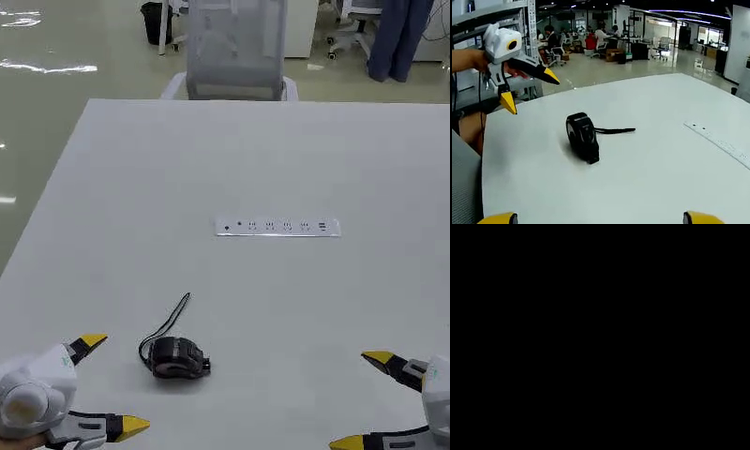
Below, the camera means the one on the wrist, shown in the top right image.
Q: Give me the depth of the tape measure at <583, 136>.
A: Around 34.0 centimetres
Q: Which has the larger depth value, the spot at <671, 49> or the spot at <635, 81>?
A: The spot at <671, 49>
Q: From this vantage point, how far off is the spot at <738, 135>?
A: Around 43.8 centimetres
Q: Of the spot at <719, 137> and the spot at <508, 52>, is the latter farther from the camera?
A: No
